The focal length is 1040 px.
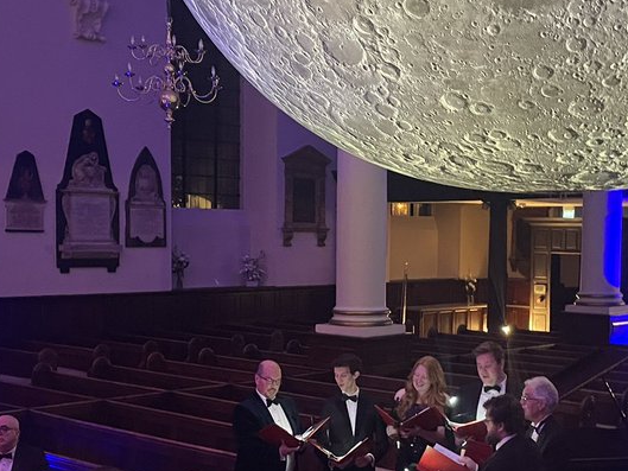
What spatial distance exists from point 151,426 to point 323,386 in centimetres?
172

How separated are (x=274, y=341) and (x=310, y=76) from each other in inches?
479

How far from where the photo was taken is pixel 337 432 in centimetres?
638

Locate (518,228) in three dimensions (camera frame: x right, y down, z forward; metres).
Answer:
(4.57, -0.15, 23.24)

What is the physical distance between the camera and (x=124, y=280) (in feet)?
50.4

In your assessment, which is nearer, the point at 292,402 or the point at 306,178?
the point at 292,402

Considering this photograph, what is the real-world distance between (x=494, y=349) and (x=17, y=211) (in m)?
9.52

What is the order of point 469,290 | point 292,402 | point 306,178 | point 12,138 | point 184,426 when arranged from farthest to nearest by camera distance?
point 469,290 → point 306,178 → point 12,138 → point 184,426 → point 292,402

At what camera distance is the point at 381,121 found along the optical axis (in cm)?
82

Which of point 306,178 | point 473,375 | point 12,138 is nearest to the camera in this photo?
point 473,375

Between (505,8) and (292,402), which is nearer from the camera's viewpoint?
(505,8)

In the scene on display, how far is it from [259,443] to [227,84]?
40.1 feet

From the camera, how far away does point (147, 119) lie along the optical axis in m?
15.7

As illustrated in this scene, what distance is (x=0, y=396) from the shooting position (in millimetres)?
9395

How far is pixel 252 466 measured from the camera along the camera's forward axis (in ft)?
20.3

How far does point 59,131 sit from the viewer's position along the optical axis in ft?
48.4

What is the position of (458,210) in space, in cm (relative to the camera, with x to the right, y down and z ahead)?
(322, -54, 2314)

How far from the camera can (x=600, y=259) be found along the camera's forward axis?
48.0 ft

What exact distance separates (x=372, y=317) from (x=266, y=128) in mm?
7214

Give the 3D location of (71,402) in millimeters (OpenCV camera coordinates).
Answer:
(-1982, 1377, 8569)

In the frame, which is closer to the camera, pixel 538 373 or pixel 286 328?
pixel 538 373

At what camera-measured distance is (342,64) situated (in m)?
0.77

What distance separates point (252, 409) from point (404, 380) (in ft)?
11.6
